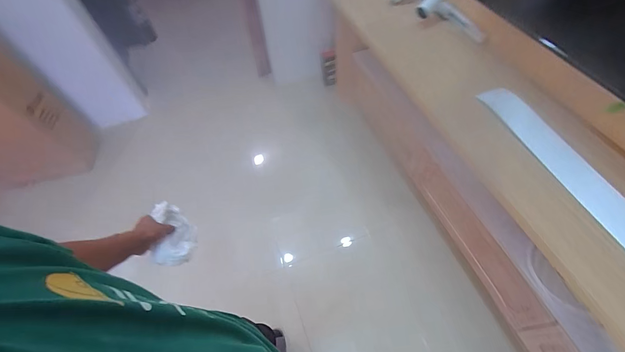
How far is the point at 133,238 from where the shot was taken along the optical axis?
0.58m

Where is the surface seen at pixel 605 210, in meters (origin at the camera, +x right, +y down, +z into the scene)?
(0.896, 0.107, 0.879)

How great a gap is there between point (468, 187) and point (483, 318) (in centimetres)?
55.8

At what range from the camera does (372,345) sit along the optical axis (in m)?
1.36

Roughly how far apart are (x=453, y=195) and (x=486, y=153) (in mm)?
236

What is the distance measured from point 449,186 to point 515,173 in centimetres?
28.3

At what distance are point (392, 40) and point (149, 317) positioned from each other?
1447mm

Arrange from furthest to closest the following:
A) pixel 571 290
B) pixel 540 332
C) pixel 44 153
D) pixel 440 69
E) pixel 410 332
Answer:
1. pixel 44 153
2. pixel 410 332
3. pixel 440 69
4. pixel 540 332
5. pixel 571 290

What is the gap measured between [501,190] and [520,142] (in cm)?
17.3

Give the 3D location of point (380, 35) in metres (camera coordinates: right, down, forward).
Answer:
(0.335, -0.689, 1.410)

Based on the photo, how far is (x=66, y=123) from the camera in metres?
1.53

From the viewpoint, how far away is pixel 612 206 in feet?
2.83

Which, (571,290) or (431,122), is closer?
(571,290)

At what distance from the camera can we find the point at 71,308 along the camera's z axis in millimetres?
219

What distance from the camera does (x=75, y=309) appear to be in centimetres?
22.1

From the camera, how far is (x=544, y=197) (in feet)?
2.94

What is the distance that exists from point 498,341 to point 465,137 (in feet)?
2.75

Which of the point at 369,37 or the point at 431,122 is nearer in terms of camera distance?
the point at 431,122

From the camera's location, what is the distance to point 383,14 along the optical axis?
1389 mm

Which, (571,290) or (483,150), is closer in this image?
(571,290)

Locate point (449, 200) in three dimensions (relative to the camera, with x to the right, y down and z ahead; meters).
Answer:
(0.596, 0.107, 1.249)

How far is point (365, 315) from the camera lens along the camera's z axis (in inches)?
56.37

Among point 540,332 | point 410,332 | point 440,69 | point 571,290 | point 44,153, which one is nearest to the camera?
point 571,290
